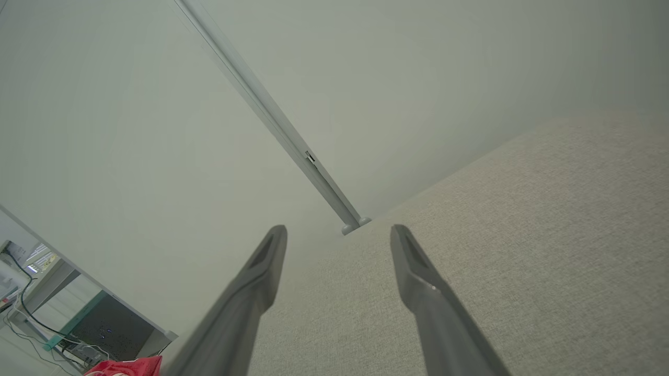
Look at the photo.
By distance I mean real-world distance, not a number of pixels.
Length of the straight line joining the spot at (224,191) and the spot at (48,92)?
0.551 metres.
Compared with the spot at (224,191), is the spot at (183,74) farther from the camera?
No.
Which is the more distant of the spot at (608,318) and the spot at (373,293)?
The spot at (373,293).
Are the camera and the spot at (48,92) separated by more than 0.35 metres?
Yes.
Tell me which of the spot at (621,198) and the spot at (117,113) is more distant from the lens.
The spot at (117,113).
